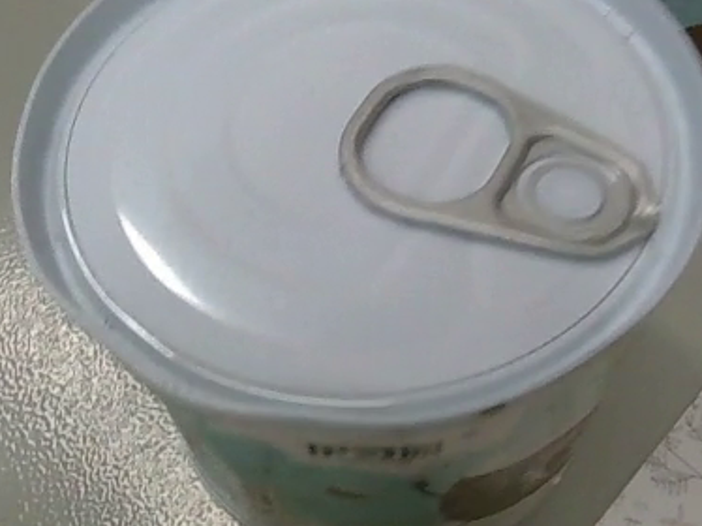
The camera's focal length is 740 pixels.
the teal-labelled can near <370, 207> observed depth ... 2.9 inches
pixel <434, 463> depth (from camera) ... 2.8 inches
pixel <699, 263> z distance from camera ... 5.4 inches
